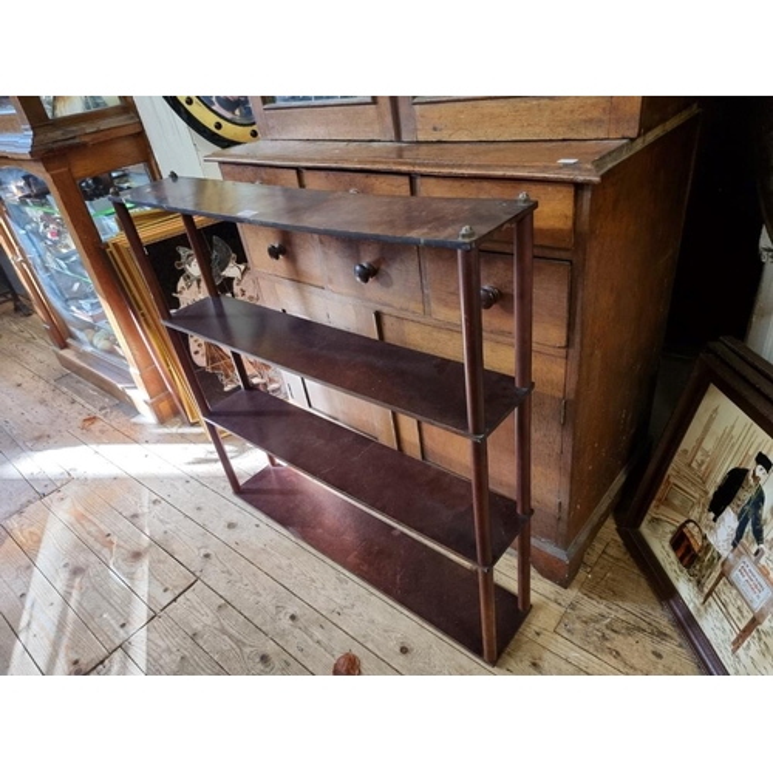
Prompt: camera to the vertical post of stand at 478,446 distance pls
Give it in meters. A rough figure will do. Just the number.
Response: 1.4

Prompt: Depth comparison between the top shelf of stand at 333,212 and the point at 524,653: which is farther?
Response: point at 524,653

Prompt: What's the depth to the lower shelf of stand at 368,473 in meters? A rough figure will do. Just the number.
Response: 1.9

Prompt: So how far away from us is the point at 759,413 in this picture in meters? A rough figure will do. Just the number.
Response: 1.6

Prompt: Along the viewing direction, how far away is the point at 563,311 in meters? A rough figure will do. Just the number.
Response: 1.5

